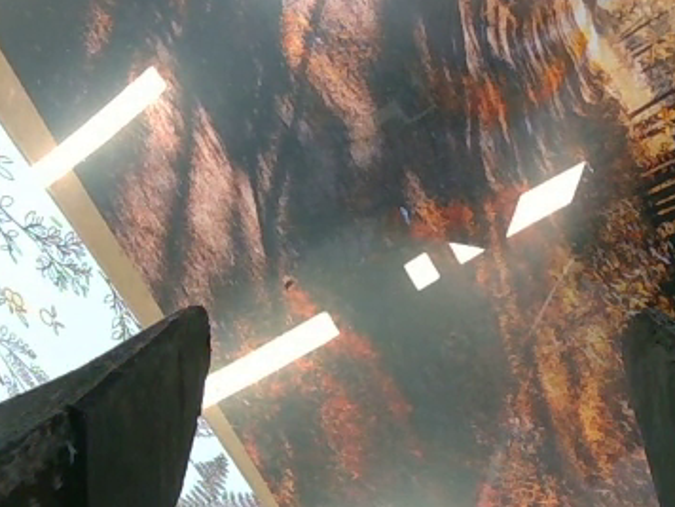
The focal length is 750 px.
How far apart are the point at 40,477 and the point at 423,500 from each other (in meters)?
0.125

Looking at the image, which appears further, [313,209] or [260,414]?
[260,414]

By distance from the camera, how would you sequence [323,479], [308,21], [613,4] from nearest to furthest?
[613,4]
[308,21]
[323,479]

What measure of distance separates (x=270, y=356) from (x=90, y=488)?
3.97 inches

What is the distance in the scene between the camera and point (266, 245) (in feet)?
0.613

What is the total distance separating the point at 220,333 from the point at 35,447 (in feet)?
0.388

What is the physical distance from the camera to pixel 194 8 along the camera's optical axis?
0.555 feet

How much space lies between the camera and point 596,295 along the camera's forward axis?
147 millimetres

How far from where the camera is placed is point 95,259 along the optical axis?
226mm

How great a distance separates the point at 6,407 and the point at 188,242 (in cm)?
9.9

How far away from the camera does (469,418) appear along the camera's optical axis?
6.94 inches

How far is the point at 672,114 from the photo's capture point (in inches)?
4.95

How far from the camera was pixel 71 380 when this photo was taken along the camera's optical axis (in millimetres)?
112

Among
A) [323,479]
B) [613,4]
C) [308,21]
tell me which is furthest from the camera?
[323,479]

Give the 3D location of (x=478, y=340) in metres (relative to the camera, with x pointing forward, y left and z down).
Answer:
(0.166, -0.032, 0.020)

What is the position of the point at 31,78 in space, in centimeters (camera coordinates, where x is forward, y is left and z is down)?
(20.7, 8.1, -4.7)

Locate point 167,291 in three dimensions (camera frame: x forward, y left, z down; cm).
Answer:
(21.3, 4.6, 1.0)

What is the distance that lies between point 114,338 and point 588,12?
174 mm

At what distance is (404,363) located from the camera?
18.0cm

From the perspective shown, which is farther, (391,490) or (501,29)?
(391,490)

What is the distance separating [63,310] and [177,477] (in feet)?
0.419

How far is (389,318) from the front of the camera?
176 millimetres

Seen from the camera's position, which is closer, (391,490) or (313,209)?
(313,209)
